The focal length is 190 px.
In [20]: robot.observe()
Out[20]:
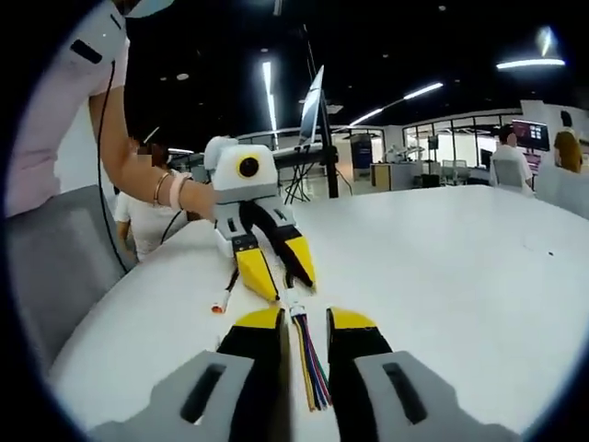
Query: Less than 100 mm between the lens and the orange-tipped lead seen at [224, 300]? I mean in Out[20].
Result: No.
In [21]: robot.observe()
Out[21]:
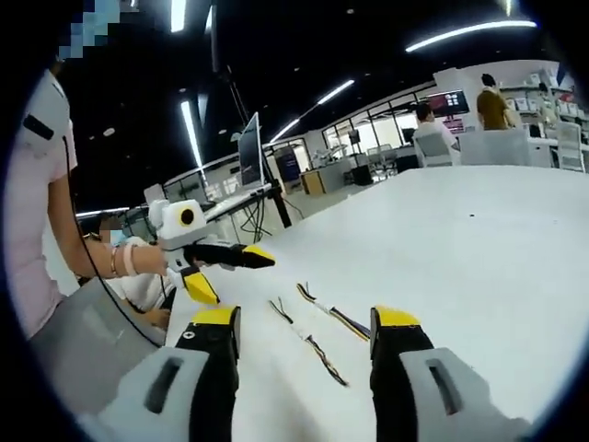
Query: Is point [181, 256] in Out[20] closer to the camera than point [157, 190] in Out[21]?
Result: Yes.
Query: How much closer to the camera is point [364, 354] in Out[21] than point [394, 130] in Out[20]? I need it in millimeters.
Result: 4936 mm.
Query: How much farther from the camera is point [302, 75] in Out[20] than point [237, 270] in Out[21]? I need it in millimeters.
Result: 2474 mm.
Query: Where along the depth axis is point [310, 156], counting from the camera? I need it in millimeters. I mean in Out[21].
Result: 5638 mm.
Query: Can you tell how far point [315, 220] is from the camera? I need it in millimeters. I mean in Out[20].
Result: 359 mm.
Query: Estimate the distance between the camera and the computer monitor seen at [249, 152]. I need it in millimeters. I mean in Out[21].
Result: 705 mm.
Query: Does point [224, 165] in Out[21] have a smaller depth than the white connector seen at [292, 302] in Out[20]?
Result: No.
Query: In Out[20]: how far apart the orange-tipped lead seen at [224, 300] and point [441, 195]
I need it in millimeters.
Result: 583 mm.
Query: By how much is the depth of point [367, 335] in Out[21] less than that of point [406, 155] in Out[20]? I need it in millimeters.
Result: 4371 mm.
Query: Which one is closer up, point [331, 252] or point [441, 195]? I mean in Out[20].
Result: Point [331, 252].
